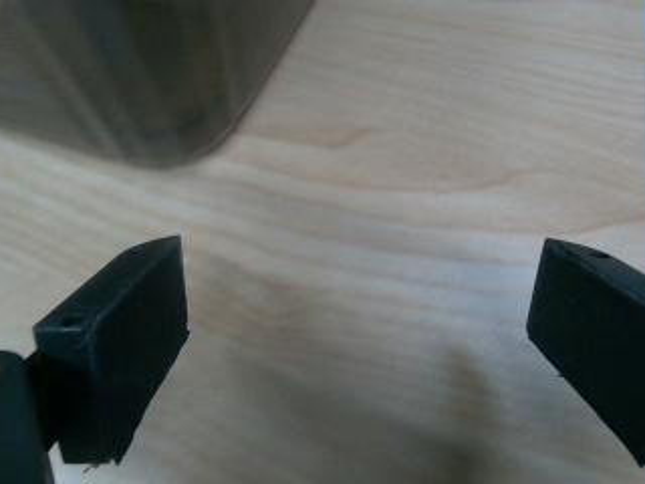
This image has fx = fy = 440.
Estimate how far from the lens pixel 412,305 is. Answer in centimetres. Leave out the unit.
12.3
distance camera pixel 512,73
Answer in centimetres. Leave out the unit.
16.7
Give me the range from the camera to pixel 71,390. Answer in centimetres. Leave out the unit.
6.0
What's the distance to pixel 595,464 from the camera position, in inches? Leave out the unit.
4.1
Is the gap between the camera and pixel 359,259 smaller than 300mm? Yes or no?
Yes.
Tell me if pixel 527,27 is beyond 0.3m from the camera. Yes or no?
No.
